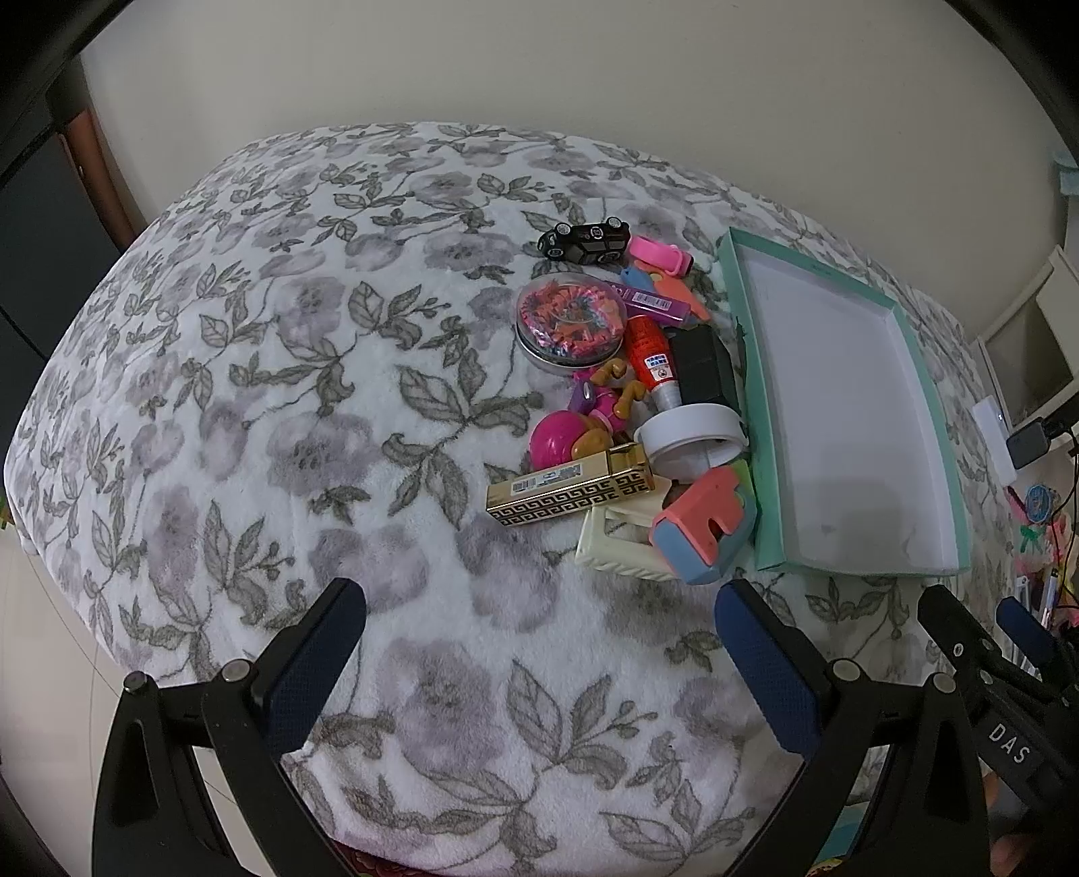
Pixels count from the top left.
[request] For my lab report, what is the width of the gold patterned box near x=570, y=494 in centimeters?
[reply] 2.4 cm
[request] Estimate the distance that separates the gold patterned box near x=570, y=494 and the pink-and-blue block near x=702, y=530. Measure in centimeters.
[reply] 6.1 cm
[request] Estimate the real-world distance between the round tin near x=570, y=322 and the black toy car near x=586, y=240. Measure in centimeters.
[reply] 8.8 cm
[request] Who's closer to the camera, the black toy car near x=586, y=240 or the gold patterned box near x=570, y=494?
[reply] The gold patterned box
